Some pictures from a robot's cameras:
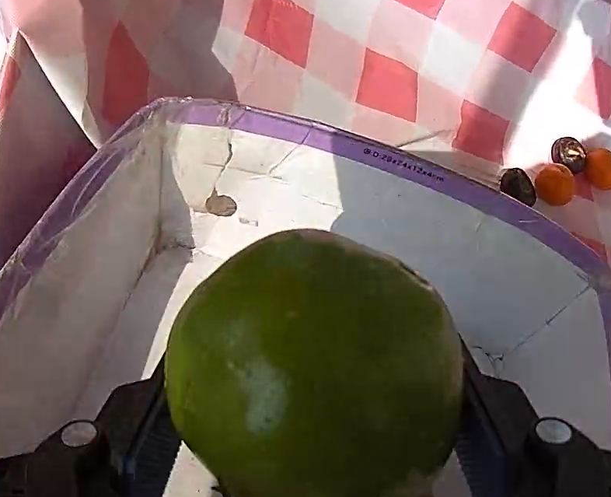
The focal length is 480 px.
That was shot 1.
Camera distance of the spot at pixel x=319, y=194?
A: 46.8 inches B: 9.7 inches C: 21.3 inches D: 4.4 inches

B: 9.7 inches

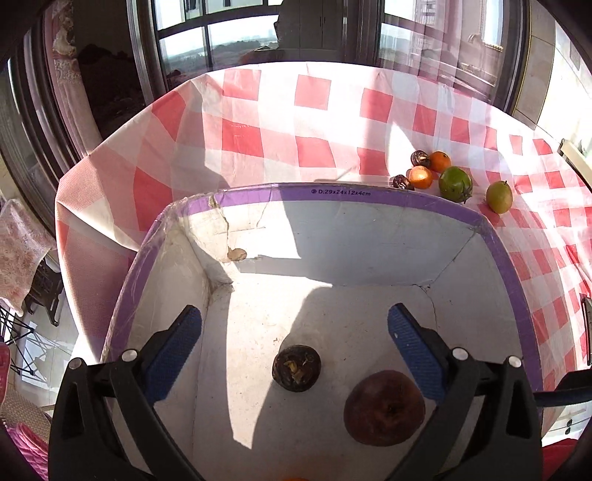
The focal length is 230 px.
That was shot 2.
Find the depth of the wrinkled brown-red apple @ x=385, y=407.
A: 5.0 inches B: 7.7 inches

A: 5.0 inches

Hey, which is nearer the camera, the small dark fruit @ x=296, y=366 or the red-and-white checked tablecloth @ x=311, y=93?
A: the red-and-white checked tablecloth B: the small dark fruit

B: the small dark fruit

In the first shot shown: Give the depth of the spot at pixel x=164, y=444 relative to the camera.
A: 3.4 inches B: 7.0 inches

A: 3.4 inches

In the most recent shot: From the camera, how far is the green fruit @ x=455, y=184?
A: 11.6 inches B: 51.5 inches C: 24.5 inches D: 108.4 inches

A: 11.6 inches

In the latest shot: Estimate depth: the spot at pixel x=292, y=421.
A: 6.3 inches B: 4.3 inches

A: 6.3 inches

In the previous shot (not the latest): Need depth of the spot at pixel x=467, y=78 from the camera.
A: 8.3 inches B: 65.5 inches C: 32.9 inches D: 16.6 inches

D: 16.6 inches

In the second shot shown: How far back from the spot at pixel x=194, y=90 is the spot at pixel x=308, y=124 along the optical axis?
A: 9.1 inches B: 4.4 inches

B: 4.4 inches

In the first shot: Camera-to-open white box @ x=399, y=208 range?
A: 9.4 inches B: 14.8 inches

A: 9.4 inches

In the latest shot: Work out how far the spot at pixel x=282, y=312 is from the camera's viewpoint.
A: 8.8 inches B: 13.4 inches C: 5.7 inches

A: 8.8 inches

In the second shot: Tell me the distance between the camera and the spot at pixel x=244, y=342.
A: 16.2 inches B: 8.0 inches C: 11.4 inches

B: 8.0 inches

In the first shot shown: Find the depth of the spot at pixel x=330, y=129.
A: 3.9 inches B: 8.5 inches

B: 8.5 inches

